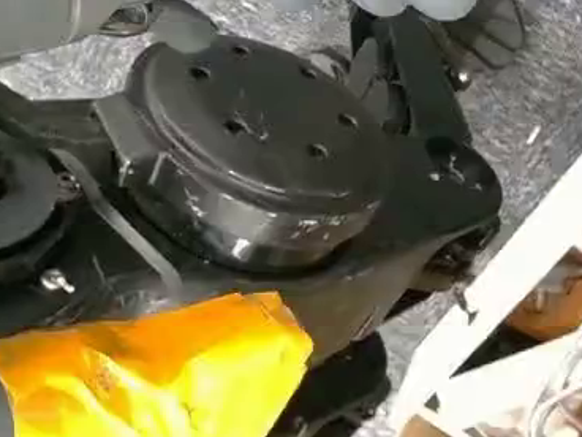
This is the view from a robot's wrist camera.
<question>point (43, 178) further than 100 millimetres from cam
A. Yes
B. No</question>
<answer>A</answer>
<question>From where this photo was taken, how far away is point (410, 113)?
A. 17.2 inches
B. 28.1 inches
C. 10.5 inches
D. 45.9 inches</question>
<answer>A</answer>
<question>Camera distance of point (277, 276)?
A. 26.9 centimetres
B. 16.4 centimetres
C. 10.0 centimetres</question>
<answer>A</answer>
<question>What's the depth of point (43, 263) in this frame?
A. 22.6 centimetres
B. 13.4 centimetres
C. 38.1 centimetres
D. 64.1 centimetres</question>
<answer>A</answer>
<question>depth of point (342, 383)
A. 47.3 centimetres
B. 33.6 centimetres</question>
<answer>A</answer>
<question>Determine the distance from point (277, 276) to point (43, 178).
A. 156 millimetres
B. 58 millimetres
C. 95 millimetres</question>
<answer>C</answer>
